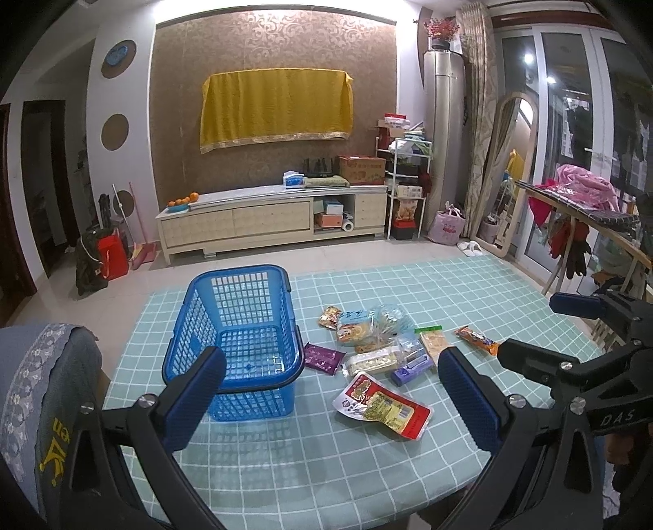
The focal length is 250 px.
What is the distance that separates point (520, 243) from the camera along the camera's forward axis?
1.630m

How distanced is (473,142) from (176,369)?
227.3cm

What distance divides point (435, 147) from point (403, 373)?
1.876 m

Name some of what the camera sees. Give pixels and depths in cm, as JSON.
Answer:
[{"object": "table", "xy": [367, 469], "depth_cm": 24.7}, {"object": "orange-wrapped stick", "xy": [476, 338], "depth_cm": 41.4}, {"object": "blue plastic basket", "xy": [239, 338], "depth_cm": 44.9}]

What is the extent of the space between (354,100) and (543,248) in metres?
1.903

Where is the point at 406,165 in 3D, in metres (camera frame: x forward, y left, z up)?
(1.688, -0.563, 0.802)

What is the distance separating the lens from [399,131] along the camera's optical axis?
1.669m

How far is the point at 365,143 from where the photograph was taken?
185.5 cm

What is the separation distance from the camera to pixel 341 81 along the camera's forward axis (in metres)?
1.496

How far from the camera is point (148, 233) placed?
5.425ft

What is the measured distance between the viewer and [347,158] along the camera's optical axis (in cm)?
168.3

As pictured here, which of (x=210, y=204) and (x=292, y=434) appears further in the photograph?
(x=210, y=204)

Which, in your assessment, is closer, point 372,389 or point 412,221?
point 372,389

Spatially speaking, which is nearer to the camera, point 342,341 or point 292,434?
point 292,434

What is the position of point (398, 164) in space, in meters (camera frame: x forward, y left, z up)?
(1.672, -0.495, 0.795)

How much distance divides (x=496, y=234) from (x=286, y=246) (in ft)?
6.191

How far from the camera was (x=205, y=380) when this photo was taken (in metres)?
0.086

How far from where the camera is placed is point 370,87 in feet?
5.254
